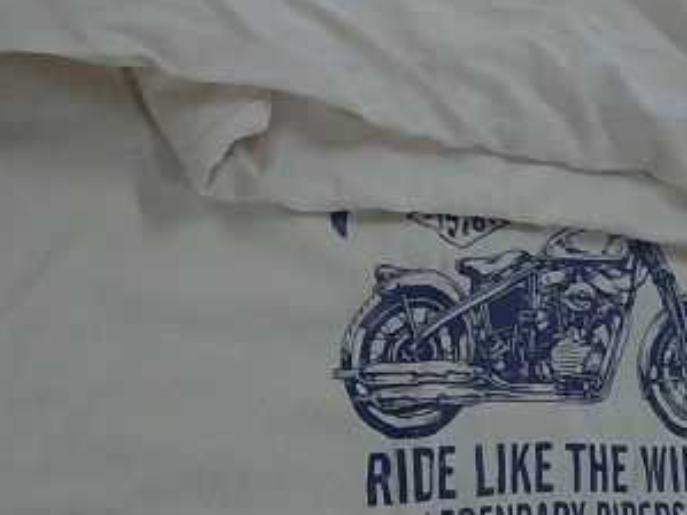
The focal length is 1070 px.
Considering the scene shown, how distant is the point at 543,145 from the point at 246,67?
0.407ft

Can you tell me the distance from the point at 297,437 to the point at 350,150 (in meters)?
0.09

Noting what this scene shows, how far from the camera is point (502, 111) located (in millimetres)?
375

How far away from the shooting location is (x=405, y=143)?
1.176ft

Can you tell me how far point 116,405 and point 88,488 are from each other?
0.076 feet

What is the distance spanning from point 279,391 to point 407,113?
0.334 feet

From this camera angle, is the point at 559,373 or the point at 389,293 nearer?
the point at 389,293

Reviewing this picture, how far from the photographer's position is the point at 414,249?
358 mm

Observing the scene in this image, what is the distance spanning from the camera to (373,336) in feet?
1.14

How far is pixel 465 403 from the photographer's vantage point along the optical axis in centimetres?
36.1

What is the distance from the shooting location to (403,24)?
1.198ft

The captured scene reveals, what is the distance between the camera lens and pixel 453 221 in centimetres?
36.7

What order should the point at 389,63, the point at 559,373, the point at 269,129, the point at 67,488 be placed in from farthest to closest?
the point at 559,373 → the point at 389,63 → the point at 269,129 → the point at 67,488

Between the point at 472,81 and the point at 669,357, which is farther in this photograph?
the point at 669,357

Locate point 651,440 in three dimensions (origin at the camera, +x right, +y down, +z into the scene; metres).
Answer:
(0.115, 0.069, 0.395)

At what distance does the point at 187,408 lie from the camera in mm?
316

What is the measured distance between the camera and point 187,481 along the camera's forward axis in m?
0.31

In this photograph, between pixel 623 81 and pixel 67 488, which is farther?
pixel 623 81

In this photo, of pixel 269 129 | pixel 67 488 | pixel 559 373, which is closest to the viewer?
pixel 67 488

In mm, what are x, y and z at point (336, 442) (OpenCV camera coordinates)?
(-2, 57, 336)

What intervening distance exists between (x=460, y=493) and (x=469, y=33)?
16.0 centimetres

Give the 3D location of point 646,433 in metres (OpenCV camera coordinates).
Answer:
(0.114, 0.066, 0.395)

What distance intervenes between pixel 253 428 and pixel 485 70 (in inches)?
5.87
